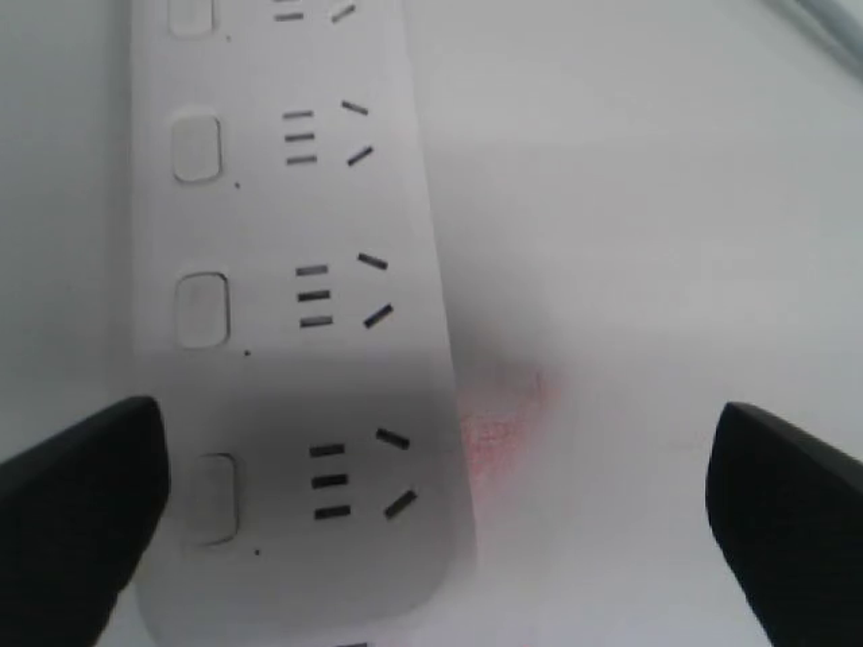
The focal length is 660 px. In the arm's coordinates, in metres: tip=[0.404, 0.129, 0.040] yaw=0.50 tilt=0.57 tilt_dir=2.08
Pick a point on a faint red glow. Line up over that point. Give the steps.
Faint red glow: pixel (499, 425)
Spot straight below the gripper: (434, 476)
Gap right in the picture ≈ 0.018 m
Gap up in the picture ≈ 0.013 m
Picture right, in the arm's axes = (cos(yaw), sin(yaw)) = (cos(0.50), sin(0.50)) = (0.878, 0.479)
Picture up, in the arm's axes = (-sin(yaw), cos(yaw)) = (-0.479, 0.878)
Move = gap right × picture right + gap up × picture up = 0.018 × (0.878, 0.479) + 0.013 × (-0.479, 0.878) = (0.010, 0.020) m
Goal = tip + move = (0.404, 0.129) + (0.010, 0.020) = (0.414, 0.149) m
Length of the move = √(0.010² + 0.020²) = 0.022 m
Lined up before moving (within 0.02 m)? 0.022 ≥ 0.02, so no
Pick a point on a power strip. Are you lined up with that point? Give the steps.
Power strip: pixel (352, 406)
Spot straight below the gripper: (434, 476)
Gap right in the picture ≈ -0.019 m
Gap up in the picture ≈ 0.015 m
Picture right, in the arm's axes = (cos(yaw), sin(yaw)) = (cos(0.50), sin(0.50)) = (0.878, 0.479)
Picture up, in the arm's axes = (-sin(yaw), cos(yaw)) = (-0.479, 0.878)
Move = gap right × picture right + gap up × picture up = -0.019 × (0.878, 0.479) + 0.015 × (-0.479, 0.878) = (-0.024, 0.004) m
Goal = tip + move = (0.404, 0.129) + (-0.024, 0.004) = (0.380, 0.133) m
Length of the move = √((-0.024)² + 0.004²) = 0.024 m
Lined up (within 0.02 m)? 0.024 ≥ 0.02, so no
